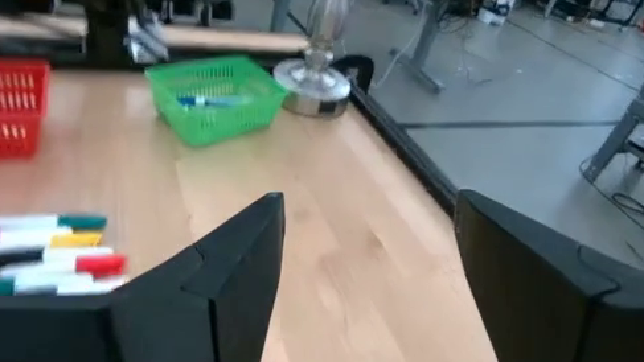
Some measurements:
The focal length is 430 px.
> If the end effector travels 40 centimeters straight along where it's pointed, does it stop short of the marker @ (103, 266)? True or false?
false
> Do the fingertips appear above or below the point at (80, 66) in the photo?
below
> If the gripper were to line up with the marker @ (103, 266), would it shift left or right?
left
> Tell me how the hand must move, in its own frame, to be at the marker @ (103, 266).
18.7 centimeters to the left, then 16.2 centimeters down, then 18.4 centimeters forward
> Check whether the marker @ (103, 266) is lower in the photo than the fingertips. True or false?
true
